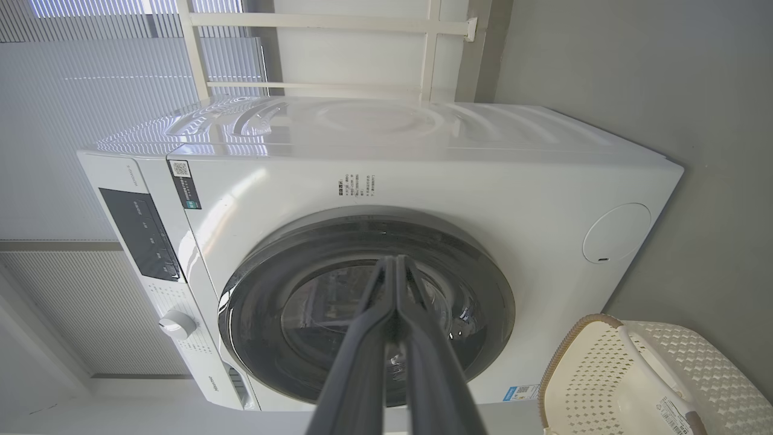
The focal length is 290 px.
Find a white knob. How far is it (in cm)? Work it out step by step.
Position in the image: (178, 325)
Opposite edges: (166, 314), (188, 336)
Span in pixels = √((188 - 166)² + (336 - 314)²) = 31 px
Physical span ≈ 5.1 cm
Distance from the camera = focal length × physical span / span in pixels = 290 × 5.1 / 31 = 47.7 cm
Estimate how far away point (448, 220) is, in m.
0.39
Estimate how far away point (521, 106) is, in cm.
66.8
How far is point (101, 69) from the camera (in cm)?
92.5
